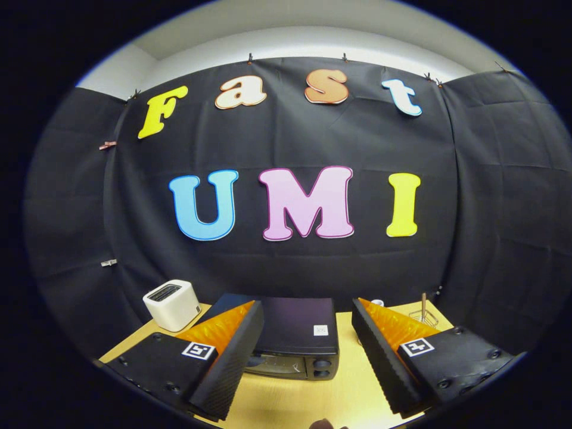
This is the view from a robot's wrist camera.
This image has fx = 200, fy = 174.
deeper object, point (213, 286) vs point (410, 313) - point (213, 286)
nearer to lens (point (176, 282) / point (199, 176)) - point (176, 282)
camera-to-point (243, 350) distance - 8.4 cm
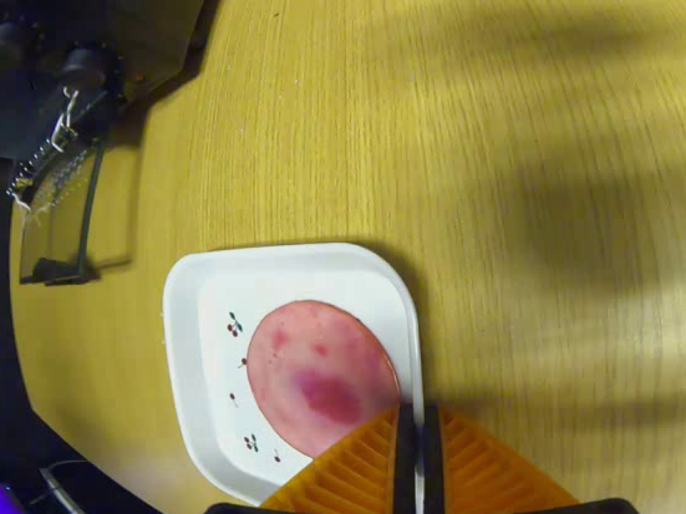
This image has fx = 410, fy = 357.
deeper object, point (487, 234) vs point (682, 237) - point (487, 234)
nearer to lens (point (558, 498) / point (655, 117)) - point (558, 498)
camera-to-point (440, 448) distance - 11.0 cm
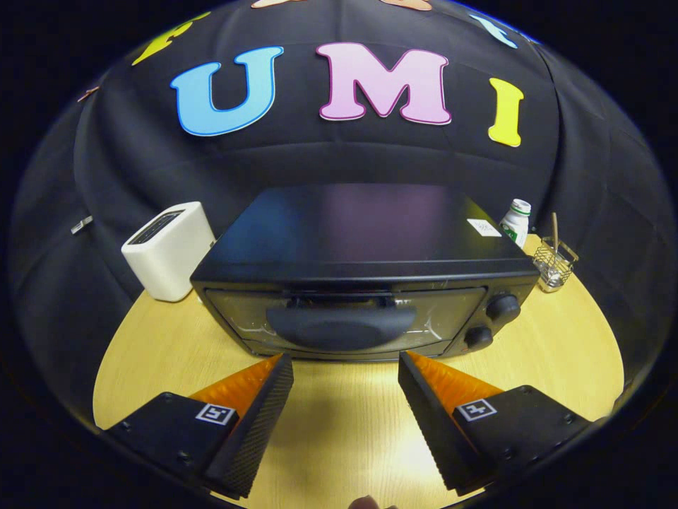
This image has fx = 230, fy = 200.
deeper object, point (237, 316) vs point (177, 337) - point (177, 337)
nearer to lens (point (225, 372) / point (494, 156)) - point (225, 372)
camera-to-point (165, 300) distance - 38.6 cm
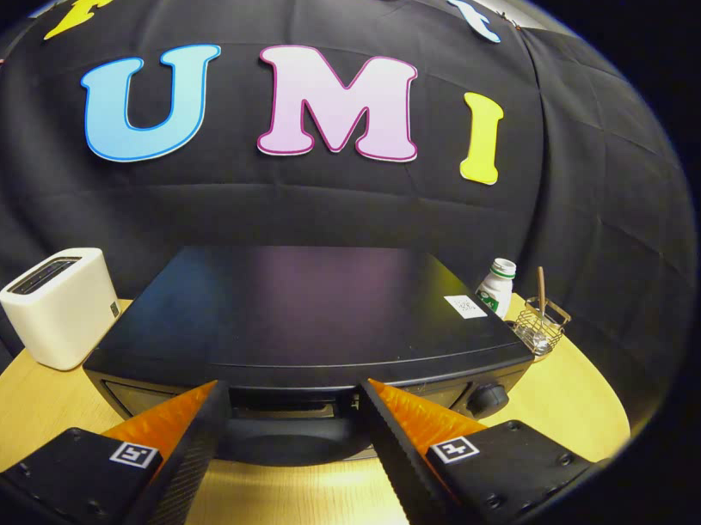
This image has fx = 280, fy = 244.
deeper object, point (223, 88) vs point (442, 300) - point (223, 88)
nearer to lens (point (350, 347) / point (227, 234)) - point (350, 347)
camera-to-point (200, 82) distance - 39.7 cm
